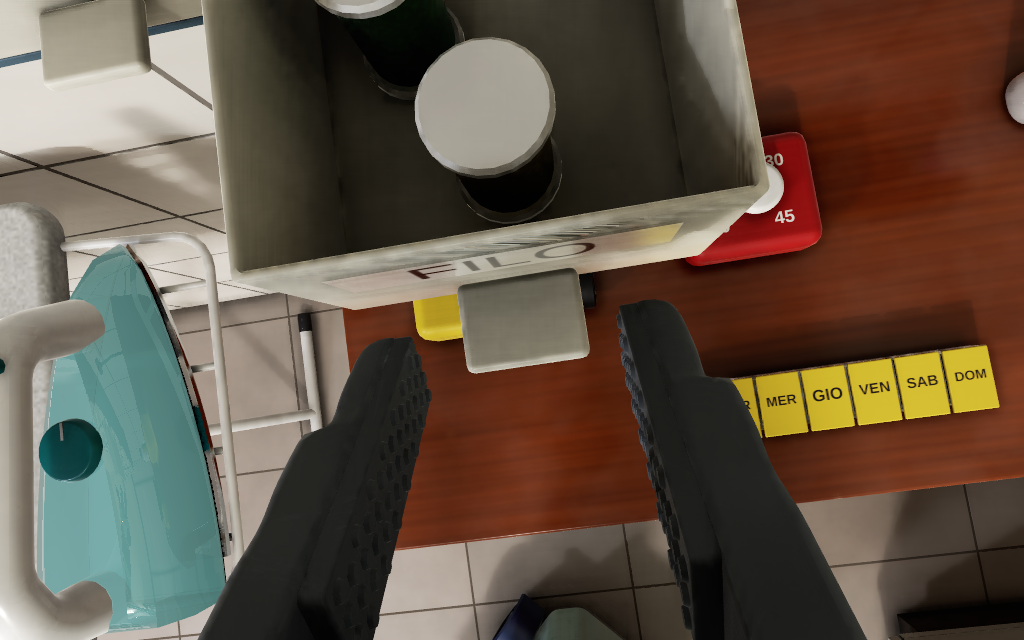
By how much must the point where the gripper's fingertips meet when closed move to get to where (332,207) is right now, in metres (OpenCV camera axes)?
(-0.049, -0.030, 0.029)

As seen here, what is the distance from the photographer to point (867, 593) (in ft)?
3.983

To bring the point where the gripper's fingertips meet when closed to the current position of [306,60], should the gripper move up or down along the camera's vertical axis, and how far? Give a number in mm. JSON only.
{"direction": "up", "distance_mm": 68}

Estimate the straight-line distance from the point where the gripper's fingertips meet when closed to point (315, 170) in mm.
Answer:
68

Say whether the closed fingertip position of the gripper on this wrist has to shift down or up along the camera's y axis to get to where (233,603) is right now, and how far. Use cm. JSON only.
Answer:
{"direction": "down", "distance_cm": 3.1}

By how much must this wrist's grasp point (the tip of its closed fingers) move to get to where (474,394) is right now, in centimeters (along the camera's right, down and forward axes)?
(-3.0, 5.5, 32.8)

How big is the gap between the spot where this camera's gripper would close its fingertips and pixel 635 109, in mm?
70

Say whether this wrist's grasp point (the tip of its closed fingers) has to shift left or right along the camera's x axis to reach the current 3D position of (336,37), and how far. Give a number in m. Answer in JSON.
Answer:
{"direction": "left", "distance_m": 0.052}

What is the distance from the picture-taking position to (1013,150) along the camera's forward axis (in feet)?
1.418

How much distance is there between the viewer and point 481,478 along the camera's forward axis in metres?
0.458

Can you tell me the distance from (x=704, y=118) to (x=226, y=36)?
0.098 metres

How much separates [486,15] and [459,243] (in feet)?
0.308

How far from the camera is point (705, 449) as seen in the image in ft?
0.256

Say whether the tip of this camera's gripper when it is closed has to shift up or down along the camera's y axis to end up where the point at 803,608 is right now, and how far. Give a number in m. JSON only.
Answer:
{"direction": "down", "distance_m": 0.026}

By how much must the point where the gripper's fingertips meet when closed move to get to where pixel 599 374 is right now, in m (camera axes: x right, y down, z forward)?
(0.062, 0.039, 0.319)

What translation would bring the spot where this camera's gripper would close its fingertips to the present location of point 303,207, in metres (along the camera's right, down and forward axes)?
(-0.051, -0.027, 0.010)

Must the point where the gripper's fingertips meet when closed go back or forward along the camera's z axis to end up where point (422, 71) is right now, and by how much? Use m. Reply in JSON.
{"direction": "forward", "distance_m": 0.023}

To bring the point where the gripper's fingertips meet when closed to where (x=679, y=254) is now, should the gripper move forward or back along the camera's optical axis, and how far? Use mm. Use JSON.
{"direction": "forward", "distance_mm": 19}

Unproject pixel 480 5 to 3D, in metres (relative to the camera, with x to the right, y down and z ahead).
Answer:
(-0.009, -0.087, 0.171)

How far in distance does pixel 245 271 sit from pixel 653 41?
0.120 meters
